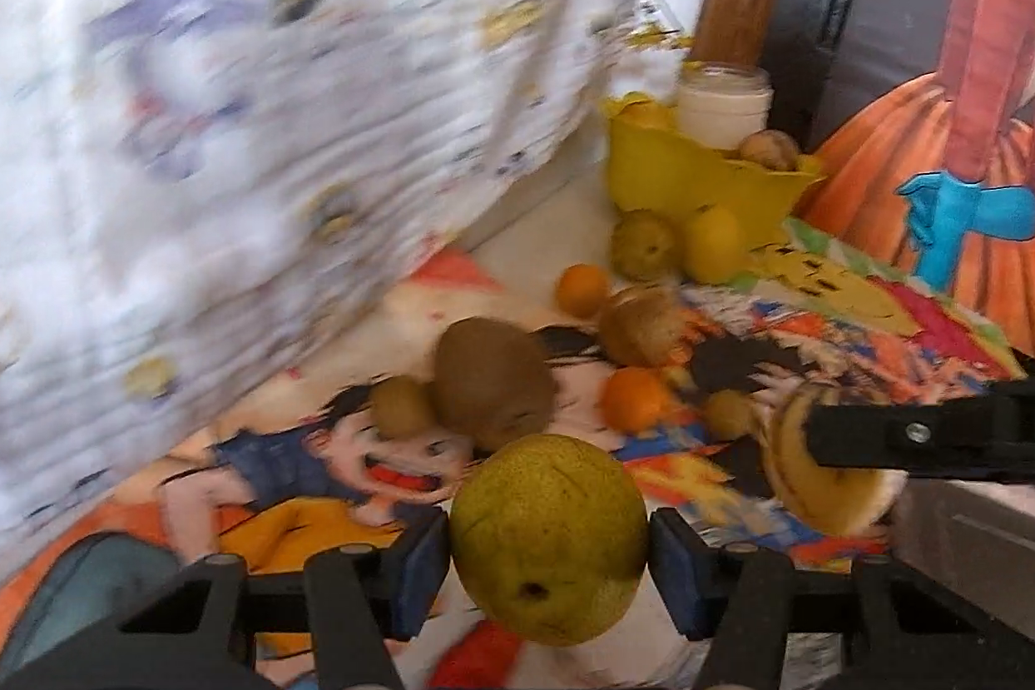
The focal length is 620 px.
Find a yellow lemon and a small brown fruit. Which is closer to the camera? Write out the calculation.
Yellow lemon: at (715, 245), depth ≈ 43.4 cm
Small brown fruit: at (403, 407), depth ≈ 24.4 cm
Comparison: 24.4 < 43.4
Answer: small brown fruit
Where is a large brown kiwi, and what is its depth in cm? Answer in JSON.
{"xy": [492, 382], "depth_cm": 23.7}
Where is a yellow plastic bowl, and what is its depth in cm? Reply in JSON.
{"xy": [698, 178], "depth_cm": 45.1}
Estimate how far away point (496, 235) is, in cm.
44.0
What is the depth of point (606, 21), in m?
0.391
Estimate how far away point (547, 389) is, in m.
0.246
